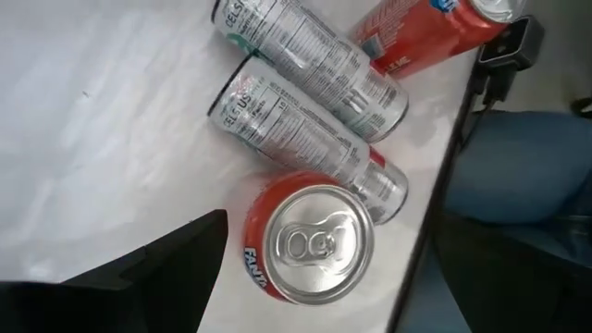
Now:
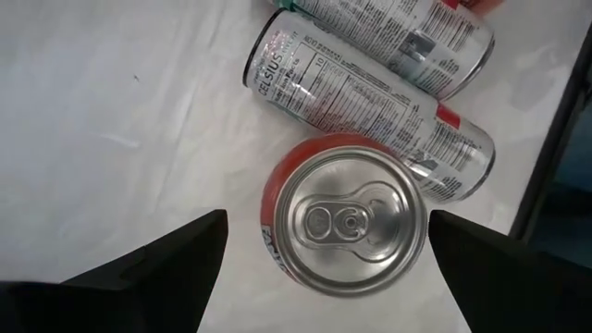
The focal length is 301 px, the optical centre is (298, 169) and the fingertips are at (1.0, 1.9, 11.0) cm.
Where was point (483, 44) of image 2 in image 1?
[402, 106]
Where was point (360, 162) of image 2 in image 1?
[328, 197]
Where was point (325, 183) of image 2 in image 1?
[302, 213]
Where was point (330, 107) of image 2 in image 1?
[288, 144]
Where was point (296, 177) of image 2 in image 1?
[282, 208]
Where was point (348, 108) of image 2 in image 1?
[303, 146]
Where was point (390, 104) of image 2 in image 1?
[336, 145]
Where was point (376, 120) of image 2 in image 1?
[324, 157]
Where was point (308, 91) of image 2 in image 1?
[270, 128]
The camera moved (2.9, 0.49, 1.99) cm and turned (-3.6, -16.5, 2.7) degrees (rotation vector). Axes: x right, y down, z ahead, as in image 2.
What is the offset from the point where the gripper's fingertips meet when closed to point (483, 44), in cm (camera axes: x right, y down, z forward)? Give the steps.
Match in image 1: (402, 106)
Lens distortion: small
With the camera's turn undone = (402, 106) rotated by (3.6, 16.5, -2.7) degrees = (512, 66)
Parallax in x = 512 - 483 = 29 px
Pixels from centre = 512 - 298 = 214 px
Depth = (focal length * move right - pixels from centre * move ahead) / parallax = (301 * 2.9 - 214 * 1.99) / 29 = (872.9 - 425.86) / 29 = 447.04 / 29 = 15.4 cm
Right of the camera: about 9.6 cm
Down from the camera: about -6.5 cm
From the fingertips = (right, down, depth) - fingertips = (9.6, -6.5, 15.4) - (1.0, 1.9, 11.0) = (8.6, -8.4, 4.4) cm
Would the fingertips close on that exact spot? no
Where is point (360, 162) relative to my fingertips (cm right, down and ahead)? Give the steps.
Match in image 1: (328, 197)
Lens distortion: small
With the camera's turn undone = (328, 197) rotated by (3.6, 16.5, -2.7) degrees = (421, 176)
Parallax in x = 421 - 360 = 61 px
Pixels from centre = 421 - 298 = 123 px
Depth = (focal length * move right - pixels from centre * move ahead) / parallax = (301 * 2.9 - 123 * 1.99) / 61 = (872.9 - 244.77) / 61 = 628.13 / 61 = 10.3 cm
Right of the camera = (x - centre x) * depth / focal length = (360 - 298) * 10.3 / 301 = 2.1 cm
Down from the camera = (y - centre y) * depth / focal length = (162 - 169) * 10.3 / 301 = -0.2 cm
From the fingertips = (right, down, depth) - fingertips = (2.1, -0.2, 10.3) - (1.0, 1.9, 11.0) = (1.1, -2.1, -0.7) cm
Would the fingertips close on that exact spot? no
